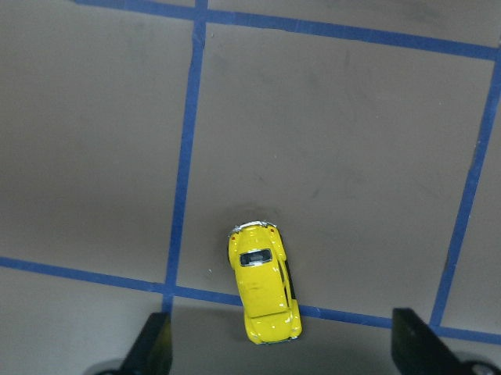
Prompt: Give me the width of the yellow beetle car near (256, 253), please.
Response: 45 mm

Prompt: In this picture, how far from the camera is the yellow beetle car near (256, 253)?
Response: 290 mm

